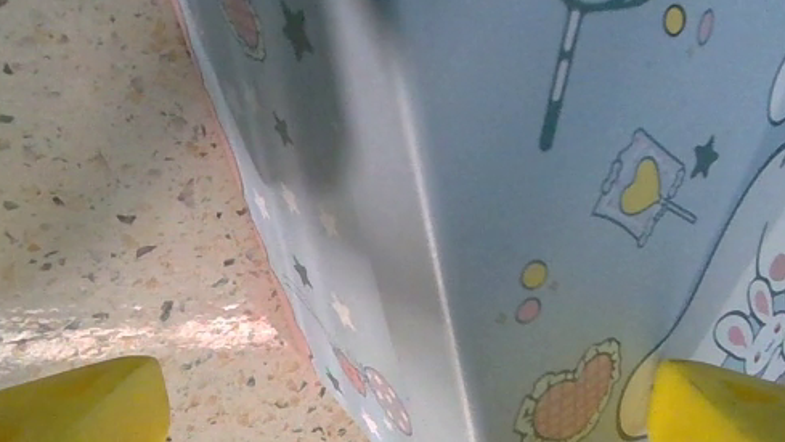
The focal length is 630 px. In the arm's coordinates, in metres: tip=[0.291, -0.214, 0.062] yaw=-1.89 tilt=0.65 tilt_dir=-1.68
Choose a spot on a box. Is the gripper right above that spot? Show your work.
Box: at (557, 98)
Spot straight below the gripper: (404, 391)
Error right in the image ~ 0.002 m
Error up in the image ~ 0.048 m
Image right, in the arm's axes = (cos(yaw), sin(yaw)) = (cos(-1.89), sin(-1.89)) = (-0.314, -0.949)
Image up, in the arm's axes = (-sin(yaw), cos(yaw)) = (0.949, -0.314)
Move = error right * image right + error up * image up = 0.002 * (-0.314, -0.949) + 0.048 * (0.949, -0.314) = (0.045, -0.017) m
Goal = tip + move = (0.291, -0.214) + (0.045, -0.017) = (0.336, -0.231) m
Distance to move = sqrt(0.045**2 + (-0.017)**2) = 0.048 m
Lined up (within 0.02 m)? 0.048 >= 0.02, so no
